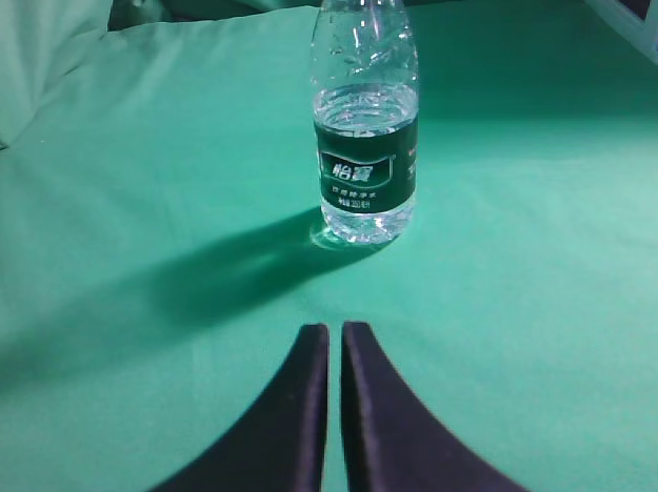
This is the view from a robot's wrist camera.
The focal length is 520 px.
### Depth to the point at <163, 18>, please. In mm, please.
The camera is 704 mm from the point at <163, 18>.

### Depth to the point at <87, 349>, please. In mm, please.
The camera is 286 mm from the point at <87, 349>.

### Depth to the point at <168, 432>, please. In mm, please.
The camera is 245 mm from the point at <168, 432>.

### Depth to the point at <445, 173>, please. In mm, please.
The camera is 378 mm from the point at <445, 173>.

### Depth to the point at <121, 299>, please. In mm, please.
The camera is 312 mm from the point at <121, 299>.

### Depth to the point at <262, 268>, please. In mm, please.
The camera is 320 mm from the point at <262, 268>.

